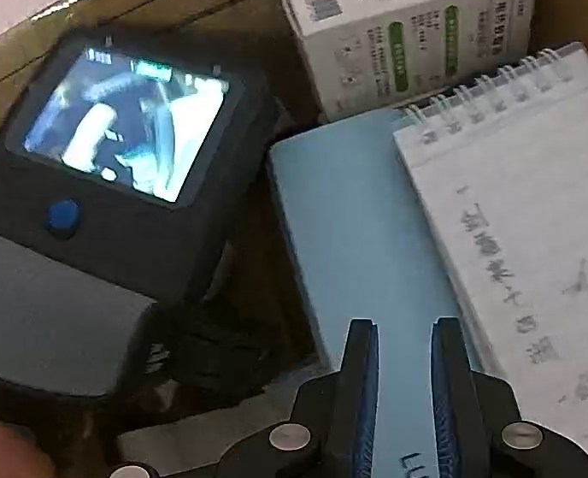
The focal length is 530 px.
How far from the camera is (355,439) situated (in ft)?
0.252

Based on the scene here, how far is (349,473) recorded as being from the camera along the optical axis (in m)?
0.071

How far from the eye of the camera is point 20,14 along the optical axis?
1.301ft

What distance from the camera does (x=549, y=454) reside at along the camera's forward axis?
63 millimetres

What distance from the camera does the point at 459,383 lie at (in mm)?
88

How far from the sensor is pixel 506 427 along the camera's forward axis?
0.233ft

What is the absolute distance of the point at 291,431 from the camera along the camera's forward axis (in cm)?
7.7

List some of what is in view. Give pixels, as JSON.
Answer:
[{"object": "spiral notepad", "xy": [570, 235]}]
